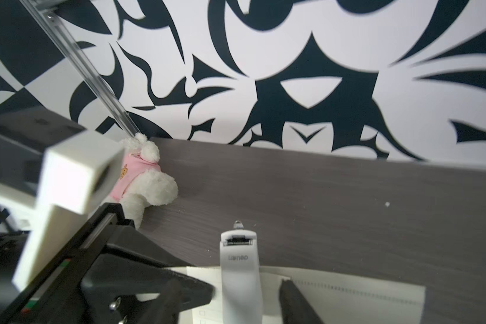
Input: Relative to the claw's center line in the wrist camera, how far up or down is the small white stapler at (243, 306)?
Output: In the tool frame, the up-or-down offset from the tool line to the small white stapler is 0.021 meters down.
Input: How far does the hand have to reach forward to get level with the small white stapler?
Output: The gripper's remaining advance to be level with the small white stapler is 0.005 meters.
